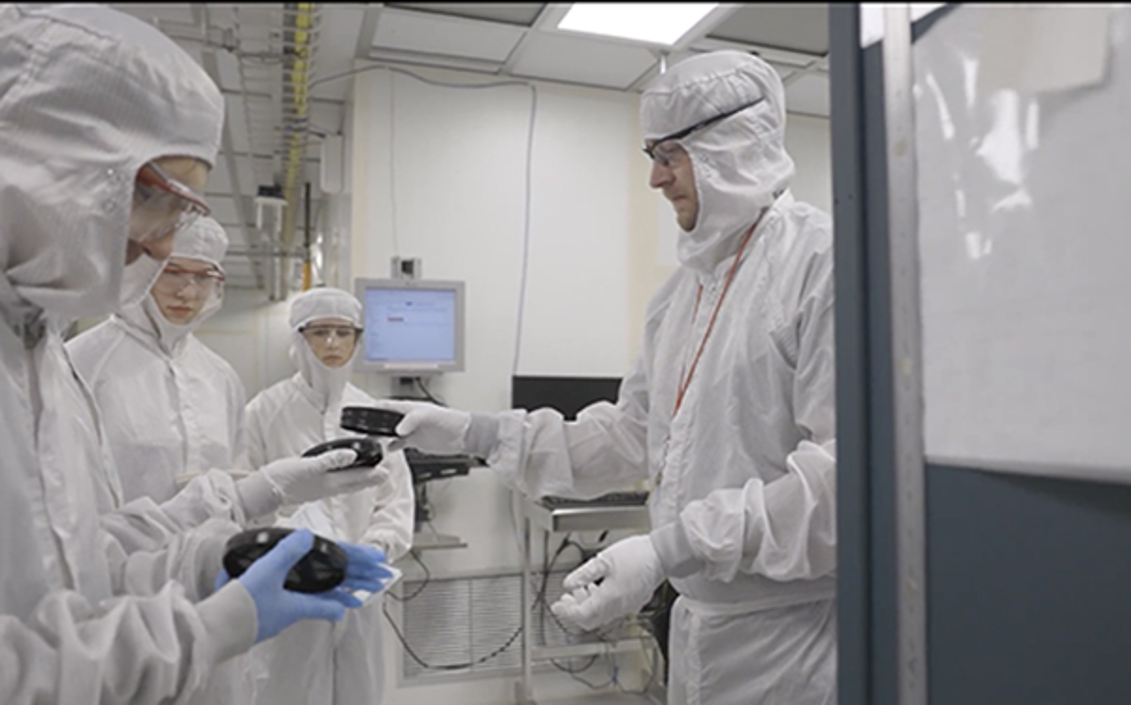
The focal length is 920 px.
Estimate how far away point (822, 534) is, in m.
1.164
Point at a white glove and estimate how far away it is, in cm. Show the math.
Location: (304, 481)
Opposite edges: (240, 494), (387, 468)
Apparent size = √((387 - 240)² + (494 - 468)²) = 149 px
Physical size ≈ 23.2 cm
Depth = focal length × physical size / apparent size = 920 × 23.2 / 149 = 143.2 cm
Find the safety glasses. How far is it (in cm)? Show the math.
Location: (673, 149)
Opposite edges: (649, 157), (764, 98)
Apparent size = √((764 - 649)² + (157 - 98)²) = 129 px
Physical size ≈ 20.0 cm
Depth = focal length × physical size / apparent size = 920 × 20.0 / 129 = 142.6 cm
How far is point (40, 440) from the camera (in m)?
1.024
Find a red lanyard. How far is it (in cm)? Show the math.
Location: (711, 323)
Opposite edges: (672, 417), (754, 223)
Apparent size = √((754 - 672)² + (417 - 223)²) = 211 px
Physical size ≈ 32.1 cm
Depth = focal length × physical size / apparent size = 920 × 32.1 / 211 = 140.0 cm
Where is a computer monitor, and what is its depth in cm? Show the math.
Location: (562, 393)
Opposite edges: (511, 394), (619, 391)
Apparent size = √((619 - 511)² + (394 - 391)²) = 108 px
Physical size ≈ 32.0 cm
Depth = focal length × physical size / apparent size = 920 × 32.0 / 108 = 272.6 cm
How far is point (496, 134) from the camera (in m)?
2.516
